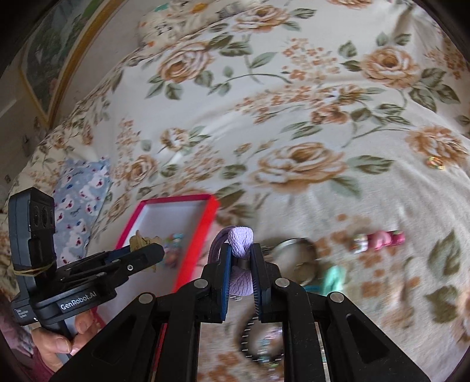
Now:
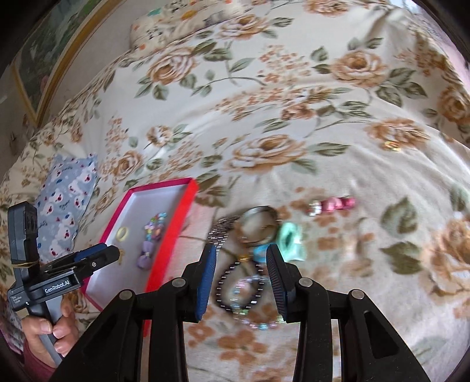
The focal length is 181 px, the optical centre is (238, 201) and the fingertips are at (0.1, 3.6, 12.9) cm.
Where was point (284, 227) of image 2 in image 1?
[329, 272]
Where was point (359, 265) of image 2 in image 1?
[401, 315]
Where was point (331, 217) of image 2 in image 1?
[377, 256]
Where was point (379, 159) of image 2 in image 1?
[426, 180]
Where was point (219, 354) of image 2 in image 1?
out of view
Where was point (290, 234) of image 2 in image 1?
[335, 280]
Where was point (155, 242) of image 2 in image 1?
[170, 269]
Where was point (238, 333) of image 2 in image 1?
out of view
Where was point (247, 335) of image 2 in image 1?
out of view
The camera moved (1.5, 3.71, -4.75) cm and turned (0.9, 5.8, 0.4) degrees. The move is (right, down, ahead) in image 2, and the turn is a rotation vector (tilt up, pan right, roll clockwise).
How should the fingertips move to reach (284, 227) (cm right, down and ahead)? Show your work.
Same point in image 1: (329, 272)
Lens distortion: too large to triangulate
Estimated depth: about 18.4 cm
Right of the camera = (x - centre x) * depth / focal length = (284 - 238) * 18.4 / 181 = 4.7 cm
Down from the camera = (y - centre y) * depth / focal length = (227 - 201) * 18.4 / 181 = 2.6 cm
Offset = (right, down, depth) - fingertips = (4.7, 2.6, 18.4) - (0.1, 3.6, 12.9) = (4.6, -1.0, 5.5) cm
Is that point where the fingertips would close? no
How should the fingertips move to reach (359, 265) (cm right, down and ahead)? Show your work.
Same point in image 1: (401, 315)
Lens distortion: too large to triangulate
Estimated depth: about 14.4 cm
Right of the camera: about 12.1 cm
Down from the camera: about 6.4 cm
Offset = (right, down, depth) - fingertips = (12.1, 6.4, 14.4) - (0.1, 3.6, 12.9) = (12.0, 2.8, 1.5) cm
Is that point where the fingertips would close? no
